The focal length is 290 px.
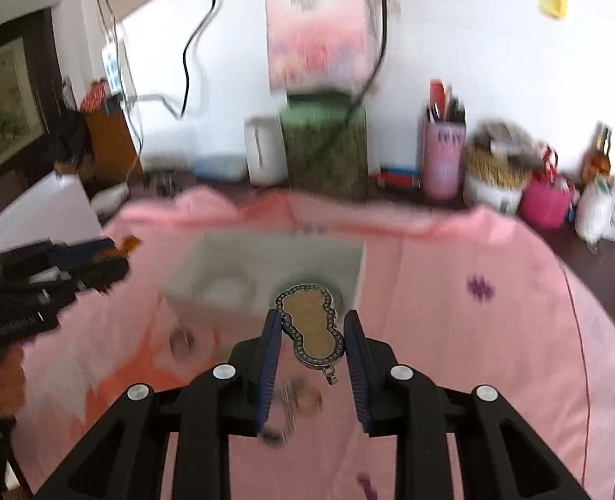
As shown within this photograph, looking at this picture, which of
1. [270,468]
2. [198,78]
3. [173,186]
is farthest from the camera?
[173,186]

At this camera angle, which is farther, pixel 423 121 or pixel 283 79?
pixel 423 121

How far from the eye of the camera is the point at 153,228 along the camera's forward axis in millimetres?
427

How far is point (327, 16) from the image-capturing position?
250 millimetres

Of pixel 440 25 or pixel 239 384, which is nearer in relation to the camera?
pixel 239 384

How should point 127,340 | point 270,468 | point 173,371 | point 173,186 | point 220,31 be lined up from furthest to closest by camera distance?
point 173,186 → point 220,31 → point 127,340 → point 173,371 → point 270,468

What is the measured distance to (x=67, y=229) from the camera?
33.2 cm

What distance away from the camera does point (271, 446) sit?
0.174 metres

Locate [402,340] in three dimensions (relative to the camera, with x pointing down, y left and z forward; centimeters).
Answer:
(7.9, -8.3, 23.1)

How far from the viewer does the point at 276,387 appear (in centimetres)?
21.4

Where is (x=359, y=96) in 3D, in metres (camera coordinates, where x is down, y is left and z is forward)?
(-0.175, -0.059, 0.287)

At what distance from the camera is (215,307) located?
23.7 cm

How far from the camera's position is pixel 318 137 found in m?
0.335

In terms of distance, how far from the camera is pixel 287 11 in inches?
10.26

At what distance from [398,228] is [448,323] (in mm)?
140

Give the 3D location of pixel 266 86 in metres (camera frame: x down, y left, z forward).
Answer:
(-0.291, 0.073, 0.445)

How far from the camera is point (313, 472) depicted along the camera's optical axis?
0.508 ft

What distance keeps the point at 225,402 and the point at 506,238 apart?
360 millimetres

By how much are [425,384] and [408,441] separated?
2.3 centimetres

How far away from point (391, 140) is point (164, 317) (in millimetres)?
424

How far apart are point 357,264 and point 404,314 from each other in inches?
2.70

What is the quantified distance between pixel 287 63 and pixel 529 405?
17.29 inches

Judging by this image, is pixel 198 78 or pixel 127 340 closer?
pixel 127 340
